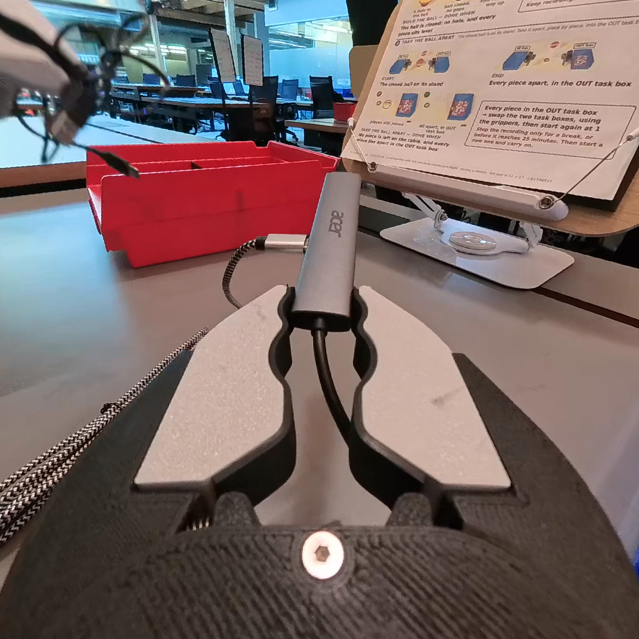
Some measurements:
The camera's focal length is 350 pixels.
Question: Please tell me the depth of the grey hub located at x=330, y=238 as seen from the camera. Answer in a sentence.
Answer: From the lens, the grey hub located at x=330, y=238 is about 0.149 m away.

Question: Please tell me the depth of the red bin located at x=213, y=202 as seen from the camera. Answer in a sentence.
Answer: From the lens, the red bin located at x=213, y=202 is about 0.398 m away.

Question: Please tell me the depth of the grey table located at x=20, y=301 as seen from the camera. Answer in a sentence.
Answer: From the lens, the grey table located at x=20, y=301 is about 0.331 m away.

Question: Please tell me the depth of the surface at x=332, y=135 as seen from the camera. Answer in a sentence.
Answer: From the lens, the surface at x=332, y=135 is about 2.201 m away.

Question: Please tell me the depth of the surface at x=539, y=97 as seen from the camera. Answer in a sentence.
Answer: From the lens, the surface at x=539, y=97 is about 0.319 m away.

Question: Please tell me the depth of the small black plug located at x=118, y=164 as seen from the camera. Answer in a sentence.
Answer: From the lens, the small black plug located at x=118, y=164 is about 0.290 m away.

